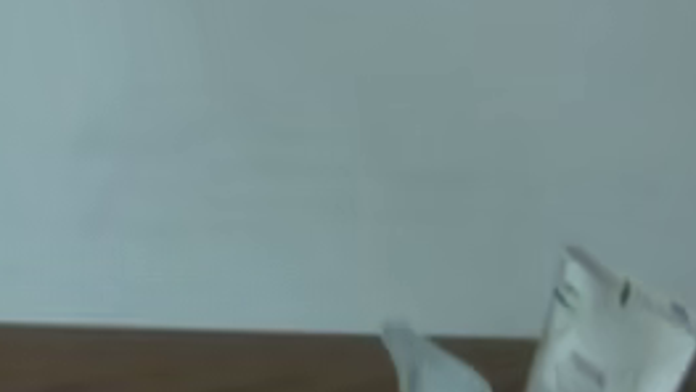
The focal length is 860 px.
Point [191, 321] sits 66 cm from the camera.
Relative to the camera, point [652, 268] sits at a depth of 79 cm.
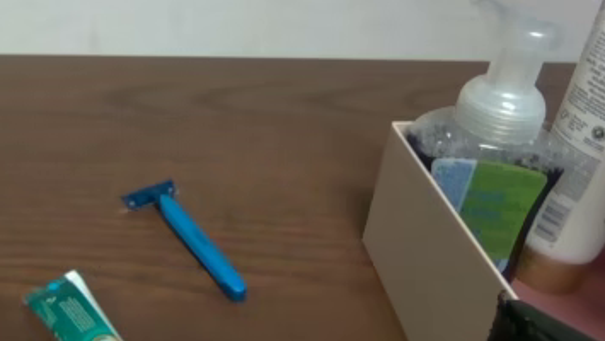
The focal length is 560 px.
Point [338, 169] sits 46 cm from the camera.
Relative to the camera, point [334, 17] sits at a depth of 62 cm.
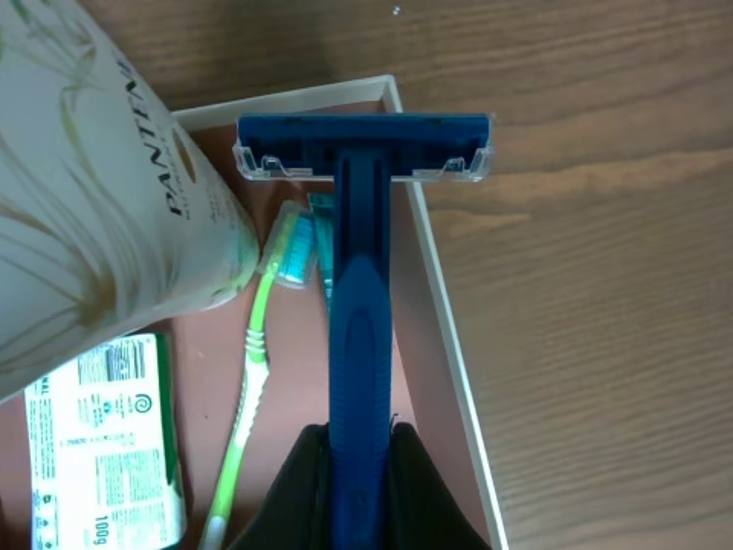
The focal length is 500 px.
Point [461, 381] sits 15 cm from the camera.
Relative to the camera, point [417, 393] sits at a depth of 22 cm.
